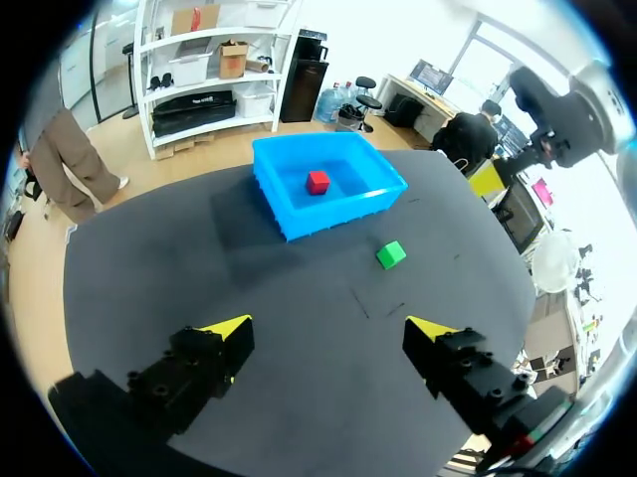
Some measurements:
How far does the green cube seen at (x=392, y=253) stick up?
0.030 m
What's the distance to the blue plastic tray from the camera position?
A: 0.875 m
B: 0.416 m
B
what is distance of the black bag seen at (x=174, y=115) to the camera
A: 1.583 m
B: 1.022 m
B
